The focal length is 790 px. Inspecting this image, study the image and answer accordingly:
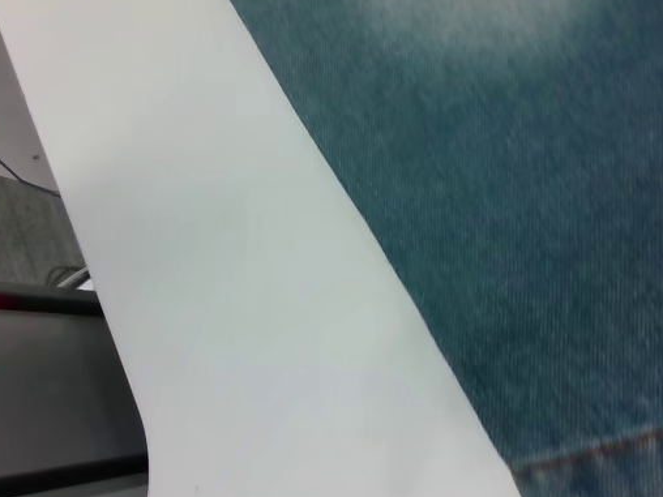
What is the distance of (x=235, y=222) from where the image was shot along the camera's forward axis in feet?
0.868

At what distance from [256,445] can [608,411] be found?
10.8cm

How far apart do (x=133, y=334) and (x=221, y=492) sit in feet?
0.210

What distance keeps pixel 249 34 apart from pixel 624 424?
0.556ft

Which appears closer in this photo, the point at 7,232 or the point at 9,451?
the point at 9,451

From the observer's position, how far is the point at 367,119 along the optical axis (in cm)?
24.4

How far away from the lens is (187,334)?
26.8cm

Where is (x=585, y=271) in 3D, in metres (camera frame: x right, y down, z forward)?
(0.067, 0.006, 0.212)

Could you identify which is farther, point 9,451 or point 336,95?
point 9,451

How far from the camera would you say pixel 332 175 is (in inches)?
9.87

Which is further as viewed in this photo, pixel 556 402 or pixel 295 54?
pixel 295 54

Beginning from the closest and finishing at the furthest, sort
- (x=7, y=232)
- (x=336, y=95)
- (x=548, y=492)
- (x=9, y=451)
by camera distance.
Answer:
1. (x=548, y=492)
2. (x=336, y=95)
3. (x=9, y=451)
4. (x=7, y=232)

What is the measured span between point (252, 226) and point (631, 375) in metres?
0.124

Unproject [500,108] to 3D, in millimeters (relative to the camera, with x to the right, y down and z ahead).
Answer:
(48, -39, 227)

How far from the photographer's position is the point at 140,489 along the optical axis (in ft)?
2.021

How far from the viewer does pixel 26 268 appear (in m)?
1.286

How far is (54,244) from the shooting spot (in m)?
1.267

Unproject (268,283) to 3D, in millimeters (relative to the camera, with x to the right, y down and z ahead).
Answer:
(-21, 11, 256)

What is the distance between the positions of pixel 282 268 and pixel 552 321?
0.283ft

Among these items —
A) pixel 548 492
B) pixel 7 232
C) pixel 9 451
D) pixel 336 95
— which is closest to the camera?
pixel 548 492

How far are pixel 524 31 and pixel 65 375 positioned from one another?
496mm

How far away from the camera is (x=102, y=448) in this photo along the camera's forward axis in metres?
0.602

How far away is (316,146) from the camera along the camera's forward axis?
0.254 meters
